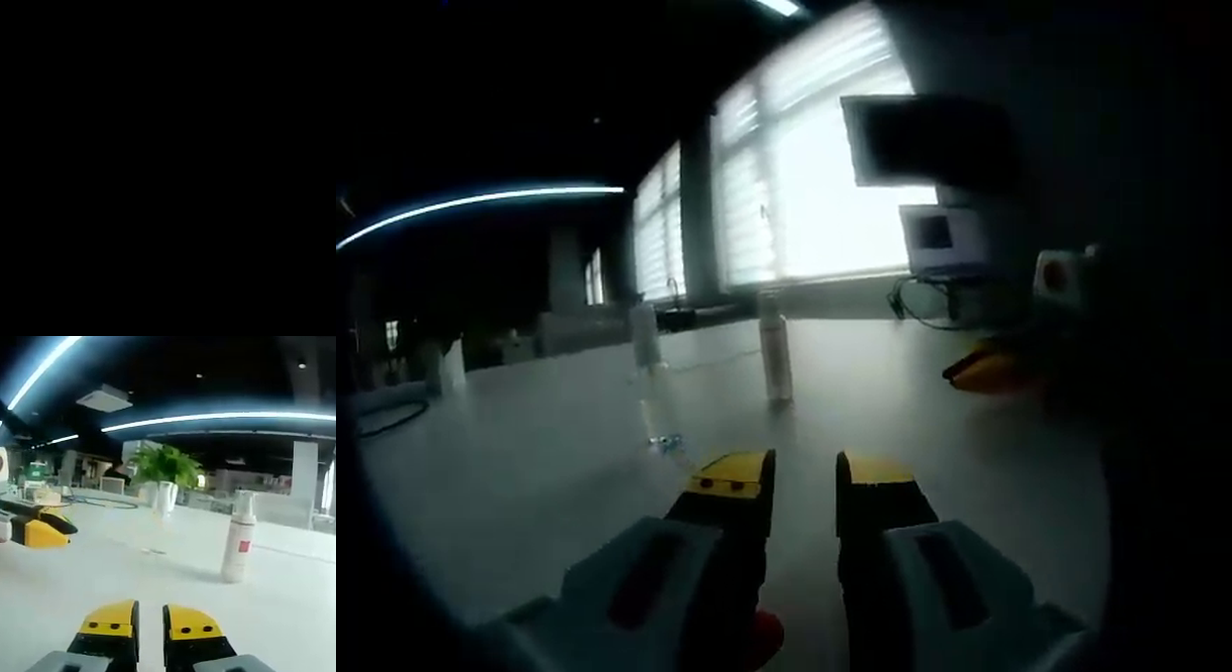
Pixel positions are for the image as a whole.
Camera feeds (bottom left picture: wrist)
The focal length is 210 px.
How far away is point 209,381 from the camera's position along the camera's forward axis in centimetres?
279.3

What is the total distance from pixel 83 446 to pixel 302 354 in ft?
16.39

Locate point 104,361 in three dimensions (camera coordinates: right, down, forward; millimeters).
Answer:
(-902, -2088, 2526)

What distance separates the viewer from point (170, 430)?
193.03 inches

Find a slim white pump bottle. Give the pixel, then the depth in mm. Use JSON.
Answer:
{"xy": [233, 546], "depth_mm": 267}

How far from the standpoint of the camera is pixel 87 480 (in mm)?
5001

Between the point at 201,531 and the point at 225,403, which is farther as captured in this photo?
the point at 225,403

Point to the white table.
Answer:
[329,626]

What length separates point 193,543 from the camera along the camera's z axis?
1.551 feet

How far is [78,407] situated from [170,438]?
232.9 cm

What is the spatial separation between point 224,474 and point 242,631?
513.3 cm

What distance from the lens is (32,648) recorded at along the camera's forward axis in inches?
3.90

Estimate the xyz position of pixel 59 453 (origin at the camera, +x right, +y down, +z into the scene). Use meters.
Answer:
(-2.818, -1.314, 4.936)

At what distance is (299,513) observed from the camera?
39.73 inches

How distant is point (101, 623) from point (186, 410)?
423.3 centimetres

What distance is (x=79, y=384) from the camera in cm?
312.2

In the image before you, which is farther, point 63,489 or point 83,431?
point 83,431

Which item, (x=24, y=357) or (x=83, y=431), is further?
(x=83, y=431)

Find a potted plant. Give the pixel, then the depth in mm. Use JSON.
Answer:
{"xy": [165, 475], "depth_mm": 947}

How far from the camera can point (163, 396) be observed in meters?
3.44
